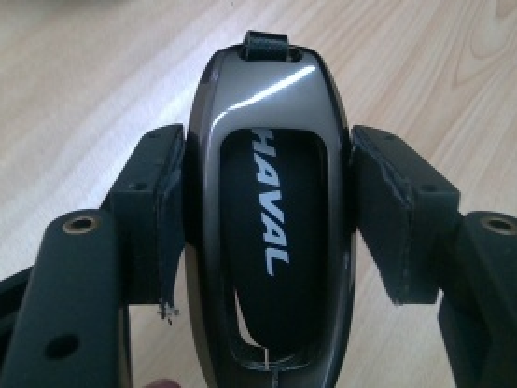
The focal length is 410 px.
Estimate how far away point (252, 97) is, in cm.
9.0
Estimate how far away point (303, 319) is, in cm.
9.0
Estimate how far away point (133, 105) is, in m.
0.18
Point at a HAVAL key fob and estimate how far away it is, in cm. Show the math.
Pixel: (271, 245)
Edge pixels: (186, 214), (344, 206)
Size in pixels = √((344 − 186)² + (214 − 206)²) = 158 px
Physical size ≈ 3.6 cm
Distance from the camera = focal length × physical size / size in pixels = 410 × 3.6 / 158 = 9.3 cm
